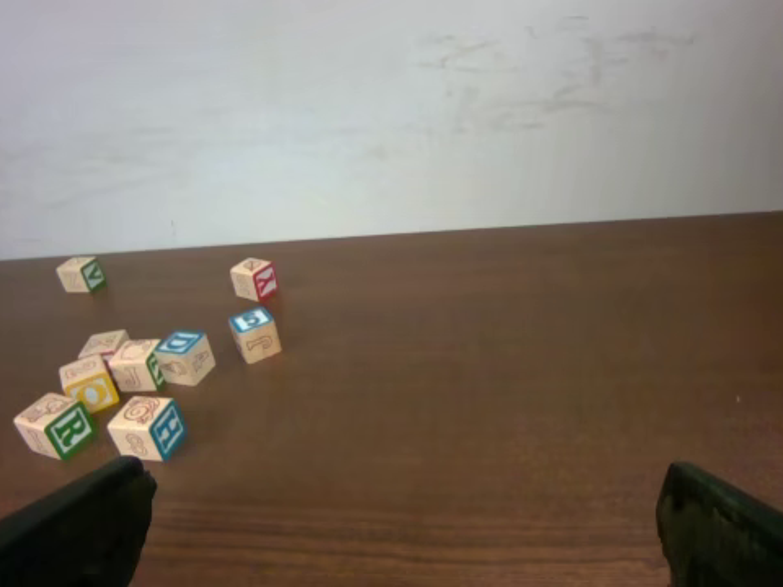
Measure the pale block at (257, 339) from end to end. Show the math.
Actual size ≈ 4.1 cm
Opposite edges: (246, 311), (264, 357)
Size in pixels = √((264 - 246)² + (357 - 311)²) = 49 px
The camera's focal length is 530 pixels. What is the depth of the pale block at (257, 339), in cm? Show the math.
Distance from the camera = focal length · actual size / size in pixels = 530 · 4.1 / 49 = 44.3 cm
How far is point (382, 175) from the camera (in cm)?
60.1
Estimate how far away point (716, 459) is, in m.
0.302
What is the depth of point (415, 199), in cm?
61.3
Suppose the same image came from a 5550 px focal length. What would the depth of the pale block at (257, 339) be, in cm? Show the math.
Distance from the camera = focal length · actual size / size in pixels = 5550 · 4.1 / 49 = 464.4 cm
